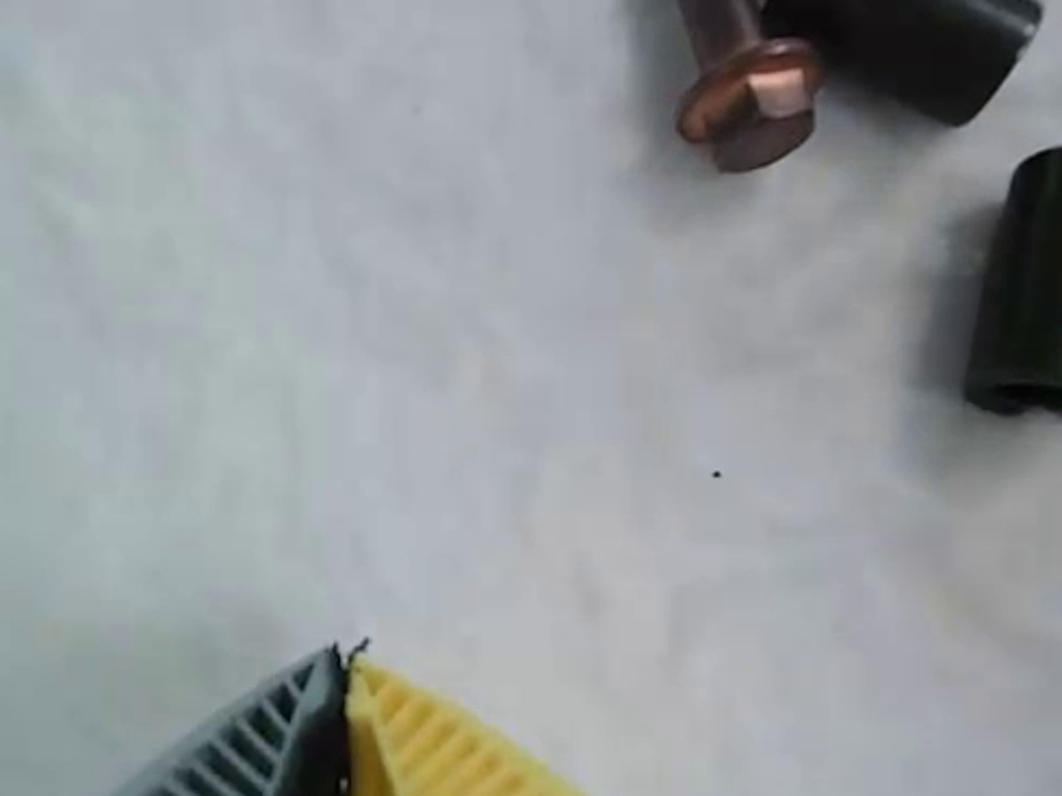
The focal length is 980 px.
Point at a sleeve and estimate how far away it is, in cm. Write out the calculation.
Position in the image: (1041, 287)
Opposite edges: (1033, 157), (1033, 408)
Apparent size = 408 − 157 = 251 px
Actual size ≈ 3.5 cm
Distance from the camera = focal length × actual size / apparent size = 980 × 3.5 / 251 = 13.7 cm
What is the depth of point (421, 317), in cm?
14.8
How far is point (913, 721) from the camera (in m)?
0.136
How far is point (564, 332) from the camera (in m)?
0.147
